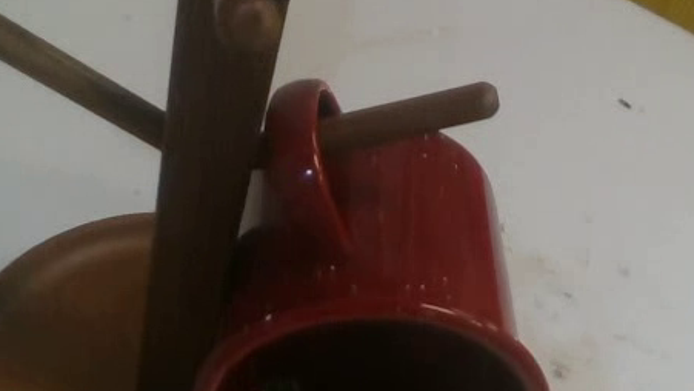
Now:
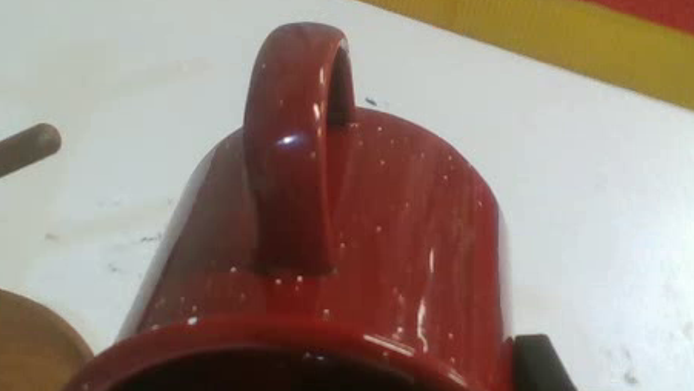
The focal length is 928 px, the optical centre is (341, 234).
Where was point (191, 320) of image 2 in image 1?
moved
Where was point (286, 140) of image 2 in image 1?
moved
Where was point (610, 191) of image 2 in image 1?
out of view
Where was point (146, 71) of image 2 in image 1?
[399, 27]
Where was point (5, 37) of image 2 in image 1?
out of view
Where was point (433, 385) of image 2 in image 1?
moved
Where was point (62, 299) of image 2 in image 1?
hidden
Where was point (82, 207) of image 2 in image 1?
hidden
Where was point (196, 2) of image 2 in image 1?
out of view
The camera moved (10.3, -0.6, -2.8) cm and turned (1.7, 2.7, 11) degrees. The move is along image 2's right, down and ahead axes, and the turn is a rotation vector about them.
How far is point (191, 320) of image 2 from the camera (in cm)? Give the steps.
Same point in image 1: it moved, so can't triangulate
Depth ≈ 13.8 cm
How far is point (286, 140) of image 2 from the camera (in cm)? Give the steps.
Same point in image 1: it moved, so can't triangulate
Depth ≈ 13.5 cm
